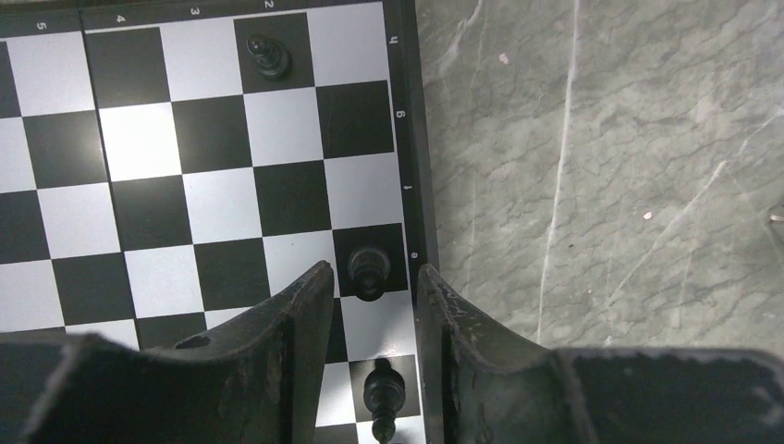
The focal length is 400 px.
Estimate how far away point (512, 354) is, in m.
0.070
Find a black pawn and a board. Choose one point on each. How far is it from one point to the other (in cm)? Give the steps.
Black pawn: pixel (270, 55), depth ≈ 16.7 cm
Board: pixel (200, 176), depth ≈ 17.6 cm
Gap in the image plane ≈ 6.0 cm
Depth gap = 17.6 - 16.7 = 0.9 cm
Total distance = sqrt(gap in the image plane^2 + depth gap^2) = sqrt(6.0^2 + 0.9^2) = 6.1 cm
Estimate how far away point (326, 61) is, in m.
0.172
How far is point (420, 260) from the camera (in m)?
0.184
